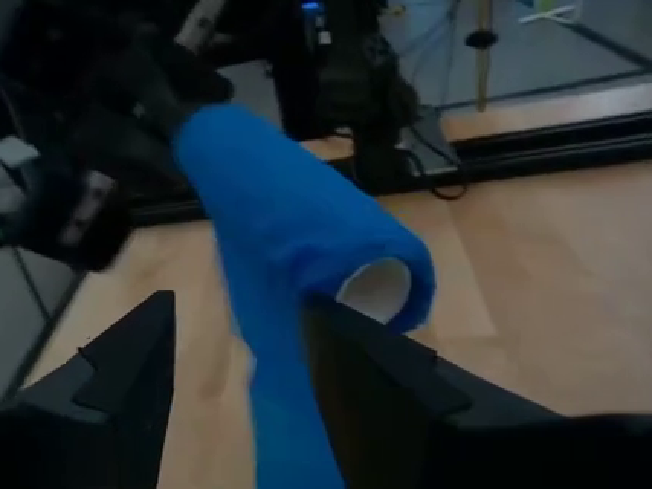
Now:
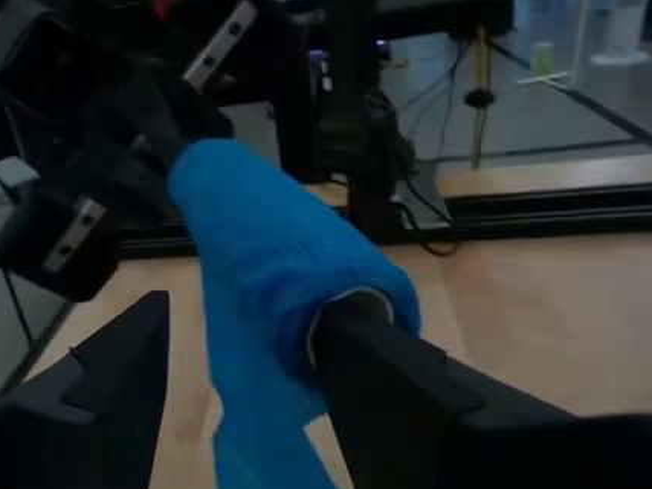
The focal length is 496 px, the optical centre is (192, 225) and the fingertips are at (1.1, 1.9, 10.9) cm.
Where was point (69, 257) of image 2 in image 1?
[83, 230]
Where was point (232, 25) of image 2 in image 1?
out of view
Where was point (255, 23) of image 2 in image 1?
out of view
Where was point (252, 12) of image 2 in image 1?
out of view
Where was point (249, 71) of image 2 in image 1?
[243, 27]
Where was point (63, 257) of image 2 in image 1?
[77, 230]
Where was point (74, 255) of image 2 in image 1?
[88, 228]
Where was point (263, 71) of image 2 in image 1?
[257, 26]
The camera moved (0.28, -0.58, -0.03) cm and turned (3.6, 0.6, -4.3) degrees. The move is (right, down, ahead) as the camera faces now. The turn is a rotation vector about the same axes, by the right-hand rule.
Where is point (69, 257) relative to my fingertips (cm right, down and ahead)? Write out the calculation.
Same point in image 1: (83, 230)
Lens distortion: small
Corrected for the turn = (83, 230) rotated by (-3.6, -0.6, 4.3) degrees = (76, 253)
Shift in x = 76 - 69 = 7 px, too small to triangulate
Estimated depth ≈ 26.4 cm
Right of the camera = (x - centre x) × depth / focal length = (69 - 192) × 26.4 / 496 = -6.5 cm
Down from the camera = (y - centre y) × depth / focal length = (257 - 225) × 26.4 / 496 = 1.7 cm
From the fingertips = (right, down, depth) - fingertips = (-6.5, 1.7, 26.4) - (1.1, 1.9, 10.9) = (-7.6, -0.2, 15.5) cm
If I closed now, would that point be between the fingertips? no
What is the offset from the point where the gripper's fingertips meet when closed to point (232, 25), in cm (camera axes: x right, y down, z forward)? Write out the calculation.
Same point in image 1: out of view, so can't triangulate
Estimated depth ≈ 23.9 cm
Right of the camera = (x - centre x) × depth / focal length = (232 - 192) × 23.9 / 496 = 1.9 cm
Down from the camera = (y - centre y) × depth / focal length = (25 - 225) × 23.9 / 496 = -9.6 cm
From the fingertips = (right, down, depth) - fingertips = (1.9, -9.6, 23.9) - (1.1, 1.9, 10.9) = (0.8, -11.5, 13.0) cm
If I closed now, would that point be between the fingertips? no
